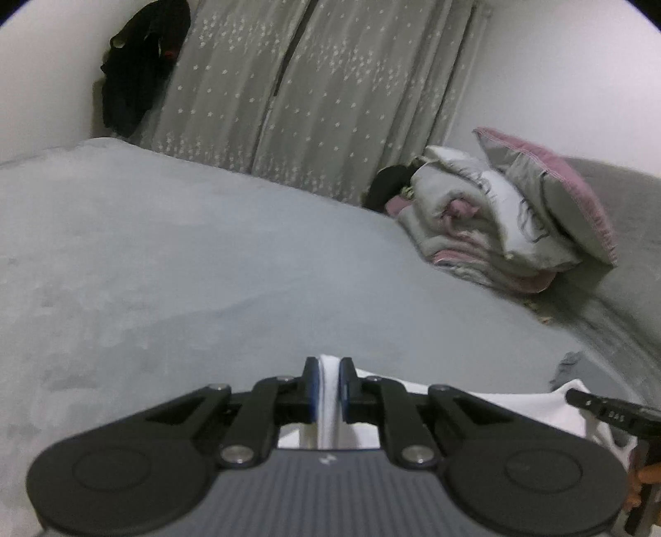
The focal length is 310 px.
How far from the camera would you say the point at x=570, y=356 is? Answer in m. Digits only.
Answer:
0.44
Camera-to-point at x=443, y=253 range? Answer in m. Digits only.
Answer:
0.86
Please tell me the depth of the point at x=561, y=143 as seen from the camera. Answer in m. Digits only.
Answer:
1.04
What distance is there between the point at x=570, y=356 and the point at x=414, y=166? Answer in m. Digits only.
Answer:
1.47
